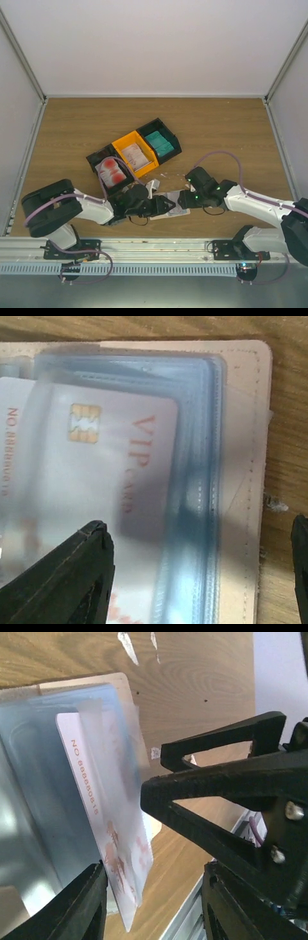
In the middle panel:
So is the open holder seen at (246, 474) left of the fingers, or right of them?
right
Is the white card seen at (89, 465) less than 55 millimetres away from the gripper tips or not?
yes
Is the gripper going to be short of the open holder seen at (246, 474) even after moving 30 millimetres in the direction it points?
no
